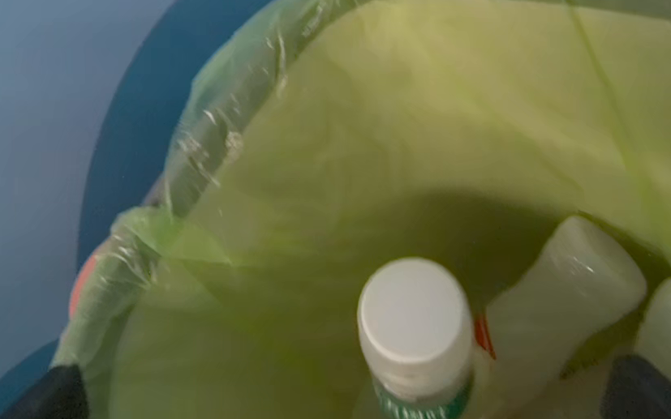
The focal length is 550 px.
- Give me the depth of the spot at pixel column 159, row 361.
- 246 millimetres
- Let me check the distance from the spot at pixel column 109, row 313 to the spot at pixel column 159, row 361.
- 28 millimetres
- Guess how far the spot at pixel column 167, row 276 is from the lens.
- 245 millimetres
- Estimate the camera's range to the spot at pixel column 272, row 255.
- 287 millimetres
